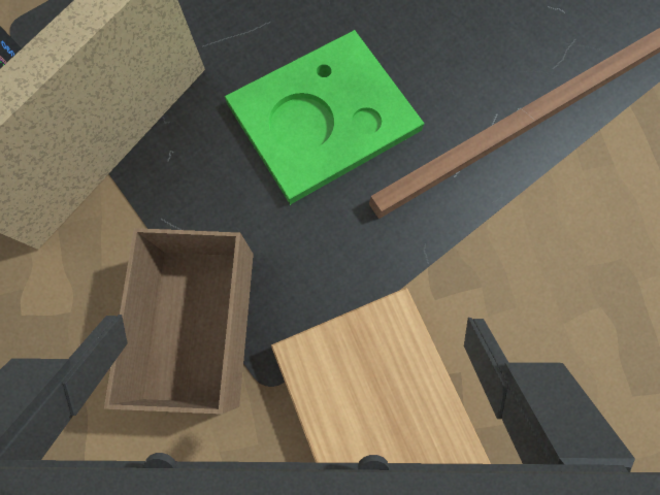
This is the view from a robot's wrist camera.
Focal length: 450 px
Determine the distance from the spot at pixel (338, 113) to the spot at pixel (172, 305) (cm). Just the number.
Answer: 15.0
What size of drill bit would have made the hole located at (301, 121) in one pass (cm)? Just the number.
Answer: 4.0
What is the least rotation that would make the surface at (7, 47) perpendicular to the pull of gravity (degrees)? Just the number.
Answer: 90
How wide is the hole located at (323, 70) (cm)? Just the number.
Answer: 1.0
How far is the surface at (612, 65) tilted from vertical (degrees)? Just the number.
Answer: 90
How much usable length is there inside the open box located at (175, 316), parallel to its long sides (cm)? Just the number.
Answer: 8.1
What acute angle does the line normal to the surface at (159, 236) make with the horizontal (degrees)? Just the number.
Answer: 2
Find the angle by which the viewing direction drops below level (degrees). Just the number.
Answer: 75
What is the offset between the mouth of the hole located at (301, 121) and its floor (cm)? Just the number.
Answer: 0.6
